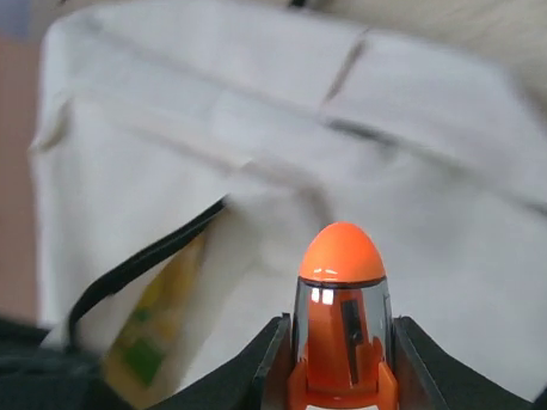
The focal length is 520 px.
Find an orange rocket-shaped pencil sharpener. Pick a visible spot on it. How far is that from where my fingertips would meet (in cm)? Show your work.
Where the fingertips would meet: pixel (343, 320), depth: about 14.6 cm
Orange rocket-shaped pencil sharpener: pixel (343, 328), depth: about 11.8 cm
Forward = object depth - fingertip depth = 11.8 - 14.6 = -2.8 cm
Right of the fingertips: about 0.0 cm
Down from the fingertips: about -0.5 cm
Total distance = sqrt(forward^2 + right^2 + down^2) = sqrt((-2.8)^2 + 0.0^2 + (-0.5)^2) = 2.8 cm
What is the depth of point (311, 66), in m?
0.259
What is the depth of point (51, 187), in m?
0.296
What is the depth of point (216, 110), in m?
0.266
